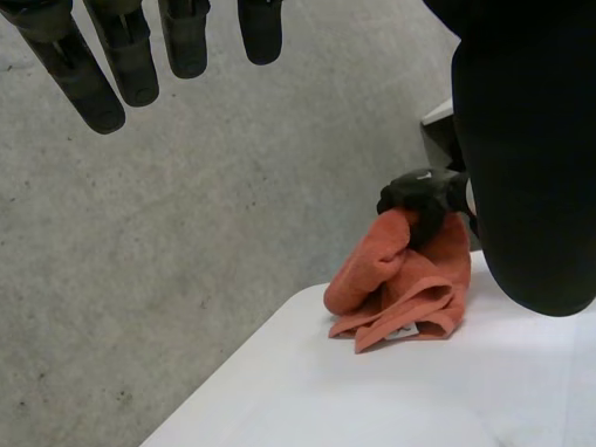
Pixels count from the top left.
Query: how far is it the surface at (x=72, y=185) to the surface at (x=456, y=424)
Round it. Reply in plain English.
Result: The surface at (x=72, y=185) and the surface at (x=456, y=424) are 61 centimetres apart.
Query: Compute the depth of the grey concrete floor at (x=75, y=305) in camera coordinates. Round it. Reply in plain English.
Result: Measured from the camera, the grey concrete floor at (x=75, y=305) is 66 centimetres away.
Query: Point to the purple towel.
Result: I don't see a purple towel.
